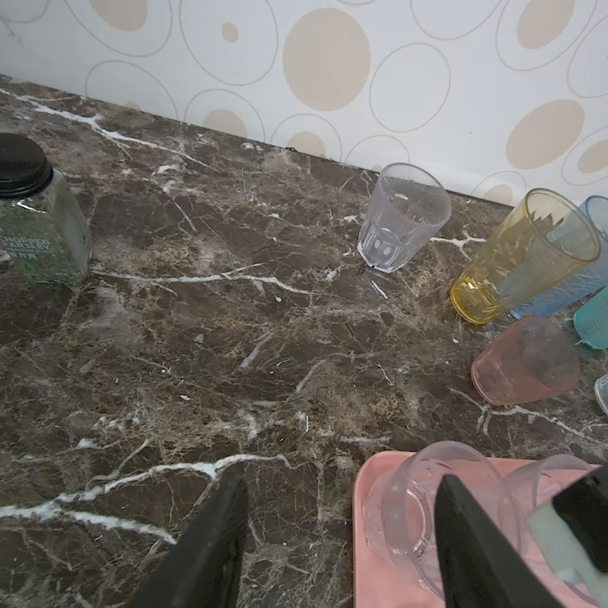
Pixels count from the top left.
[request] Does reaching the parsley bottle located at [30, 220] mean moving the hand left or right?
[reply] Hmm, left.
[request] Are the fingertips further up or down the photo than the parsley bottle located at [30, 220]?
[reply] In the photo, the fingertips appear further down.
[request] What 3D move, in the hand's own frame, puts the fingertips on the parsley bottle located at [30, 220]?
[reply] Shift 0.207 m to the left, 0.032 m up and 0.172 m forward.
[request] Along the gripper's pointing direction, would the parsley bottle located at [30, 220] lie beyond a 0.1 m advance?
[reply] Yep.
